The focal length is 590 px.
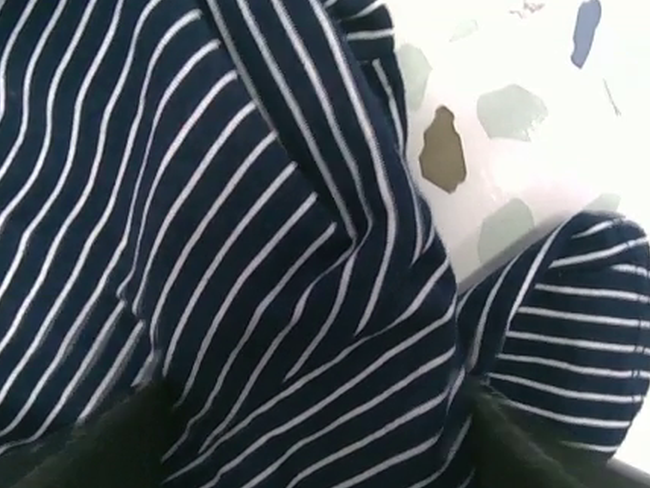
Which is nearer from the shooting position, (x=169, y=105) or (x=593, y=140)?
(x=169, y=105)

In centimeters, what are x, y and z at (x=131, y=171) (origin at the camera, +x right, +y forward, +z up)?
(-3.8, 11.9, 1.4)

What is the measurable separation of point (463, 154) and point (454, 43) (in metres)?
0.027

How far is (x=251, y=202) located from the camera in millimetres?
109

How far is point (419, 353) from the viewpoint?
4.26 inches

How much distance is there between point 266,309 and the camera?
111mm

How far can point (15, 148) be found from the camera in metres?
0.128

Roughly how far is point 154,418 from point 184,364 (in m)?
0.021

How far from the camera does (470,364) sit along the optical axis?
0.129 meters

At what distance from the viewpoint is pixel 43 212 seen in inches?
5.06

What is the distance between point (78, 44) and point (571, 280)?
115 mm

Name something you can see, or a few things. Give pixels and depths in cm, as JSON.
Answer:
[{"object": "underwear", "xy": [228, 222], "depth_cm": 11.0}]

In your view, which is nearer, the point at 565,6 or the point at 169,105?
the point at 169,105

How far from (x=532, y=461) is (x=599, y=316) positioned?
0.177 feet

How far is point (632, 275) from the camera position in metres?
0.132

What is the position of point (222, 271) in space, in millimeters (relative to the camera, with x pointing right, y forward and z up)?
(-19, 112, -5)

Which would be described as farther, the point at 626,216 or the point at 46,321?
the point at 626,216

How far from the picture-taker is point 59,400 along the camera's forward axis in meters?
0.133
